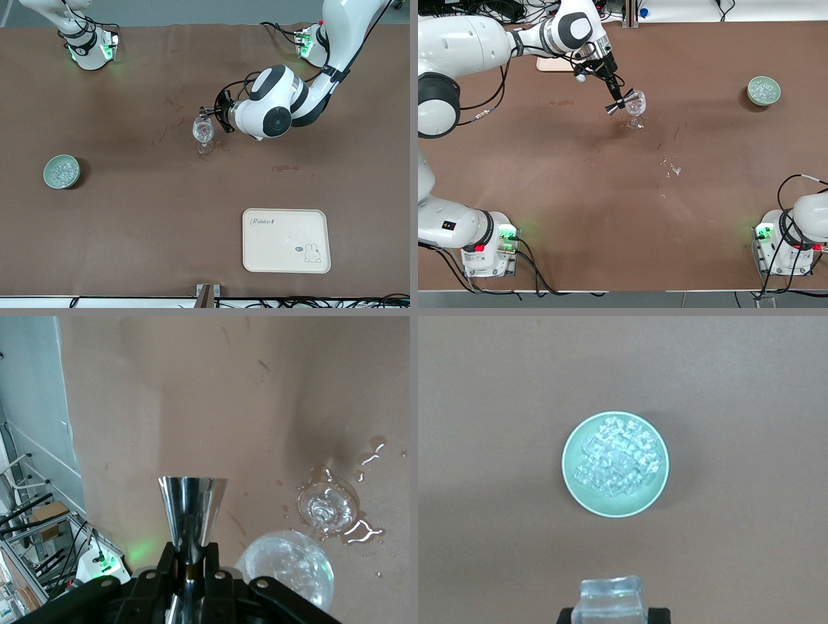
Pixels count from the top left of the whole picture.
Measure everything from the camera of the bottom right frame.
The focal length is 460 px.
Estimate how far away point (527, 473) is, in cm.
63.1
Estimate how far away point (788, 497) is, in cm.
62.1
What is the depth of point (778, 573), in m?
0.636
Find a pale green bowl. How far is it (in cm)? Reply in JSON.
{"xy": [573, 489], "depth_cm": 58.9}
